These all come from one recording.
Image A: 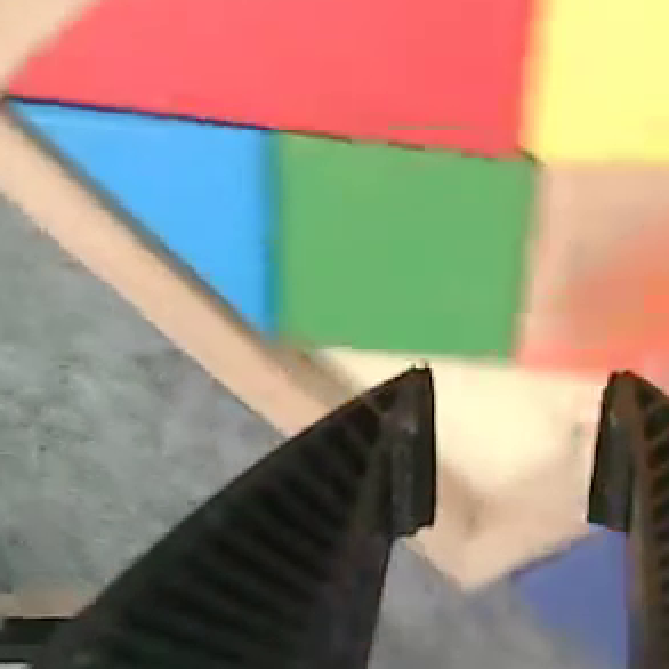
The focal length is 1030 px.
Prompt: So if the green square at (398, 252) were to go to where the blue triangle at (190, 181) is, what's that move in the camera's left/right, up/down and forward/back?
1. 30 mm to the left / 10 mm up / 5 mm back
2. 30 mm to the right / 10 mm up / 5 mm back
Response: 1

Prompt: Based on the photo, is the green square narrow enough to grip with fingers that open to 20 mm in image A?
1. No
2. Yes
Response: 1

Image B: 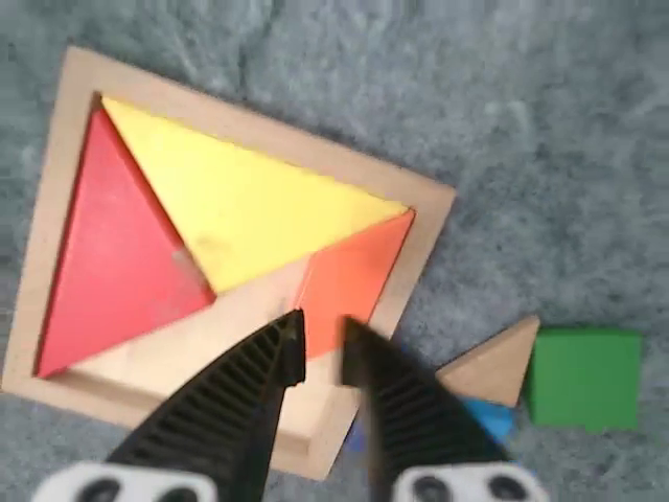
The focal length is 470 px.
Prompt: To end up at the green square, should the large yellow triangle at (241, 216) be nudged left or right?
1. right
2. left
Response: 1

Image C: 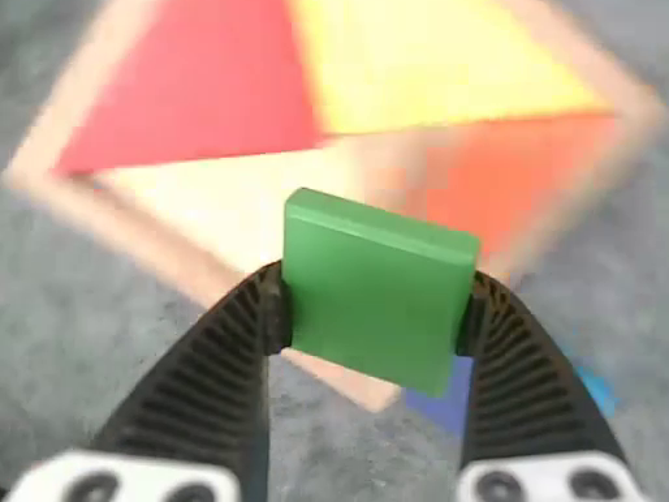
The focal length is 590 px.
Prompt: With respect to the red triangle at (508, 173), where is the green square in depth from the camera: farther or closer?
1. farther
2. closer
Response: 2

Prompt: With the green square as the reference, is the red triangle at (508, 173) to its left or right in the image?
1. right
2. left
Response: 1

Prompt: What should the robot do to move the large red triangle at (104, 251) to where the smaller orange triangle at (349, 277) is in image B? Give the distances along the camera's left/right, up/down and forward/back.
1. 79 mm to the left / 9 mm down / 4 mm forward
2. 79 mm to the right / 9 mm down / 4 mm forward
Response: 2

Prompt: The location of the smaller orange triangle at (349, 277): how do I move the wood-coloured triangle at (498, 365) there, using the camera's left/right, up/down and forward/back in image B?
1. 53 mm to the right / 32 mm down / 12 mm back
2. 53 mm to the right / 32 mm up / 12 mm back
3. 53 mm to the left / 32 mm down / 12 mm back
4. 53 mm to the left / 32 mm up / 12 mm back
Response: 4

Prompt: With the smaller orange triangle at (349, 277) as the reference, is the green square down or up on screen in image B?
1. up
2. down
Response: 2

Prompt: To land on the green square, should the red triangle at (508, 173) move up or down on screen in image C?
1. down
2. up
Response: 1

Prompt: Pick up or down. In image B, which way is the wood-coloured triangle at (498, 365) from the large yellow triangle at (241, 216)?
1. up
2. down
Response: 2

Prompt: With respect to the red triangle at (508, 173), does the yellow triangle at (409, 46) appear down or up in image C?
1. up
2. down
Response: 1

